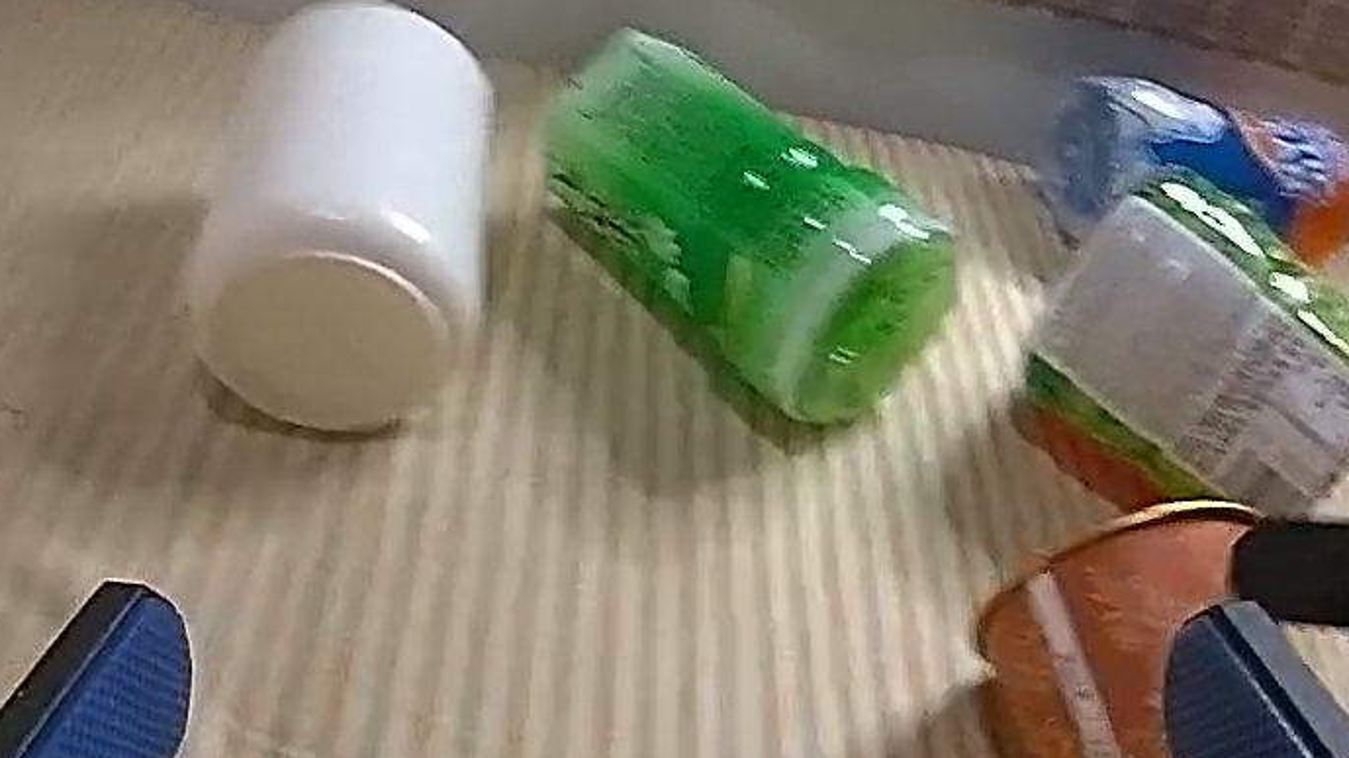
Keeping the camera still, which direction would the cup have to move to be centred left-to-right in the image? Answer left or right.
left
Getting the cup to the green bottle means moving it which way on screen, right or left?
left
In this photo, which way must the green bottle travel vertically to reach the cup: up or down?
down
